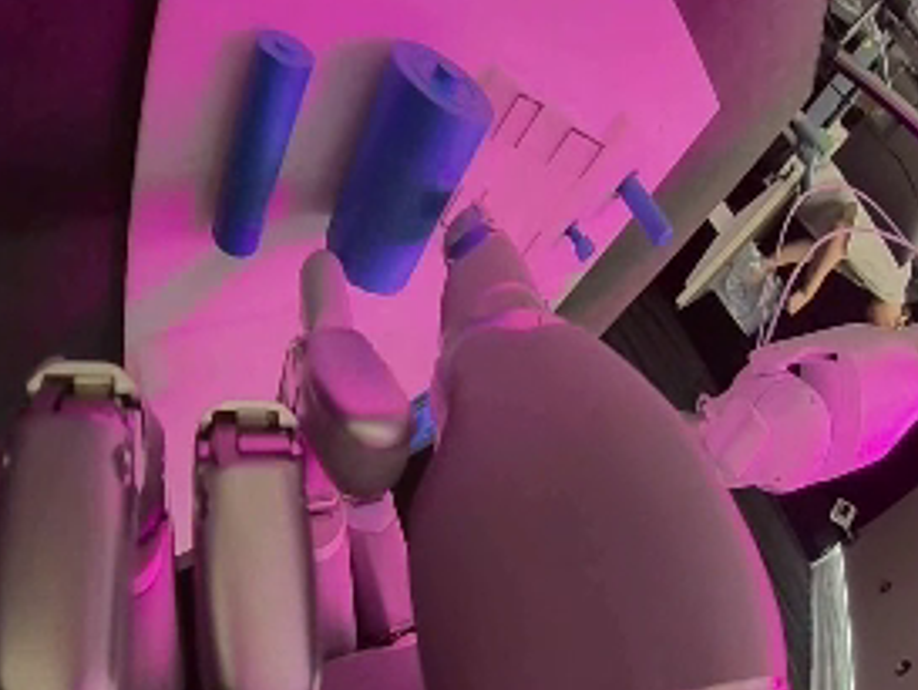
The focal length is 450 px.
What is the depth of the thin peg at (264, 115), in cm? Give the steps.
Actual size ≈ 4.9 cm
Edges: (223, 249), (289, 37)
Size in the image = √((289 - 223)² + (249 - 37)²) = 222 px
Depth = focal length × actual size / size in the image = 450 × 4.9 / 222 = 9.9 cm
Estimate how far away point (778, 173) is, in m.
1.248
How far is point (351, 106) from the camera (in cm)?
12.4
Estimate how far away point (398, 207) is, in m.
0.122
